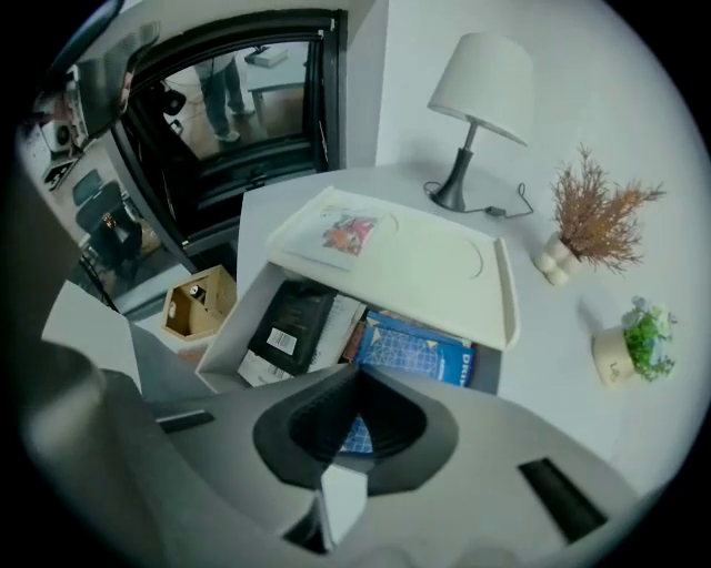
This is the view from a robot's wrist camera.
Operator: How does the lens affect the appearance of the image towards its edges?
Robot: Fisheye distortion with dark, rounded corners
Operator: Determine whether the blue packet at [418, 346] is positioned at a distance of less than 60 mm from the camera.
Robot: Nope
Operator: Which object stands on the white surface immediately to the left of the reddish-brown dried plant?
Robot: A table lamp
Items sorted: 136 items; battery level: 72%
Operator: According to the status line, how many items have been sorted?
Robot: A total of 136 items have been sorted.
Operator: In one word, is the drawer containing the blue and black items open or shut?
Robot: Open
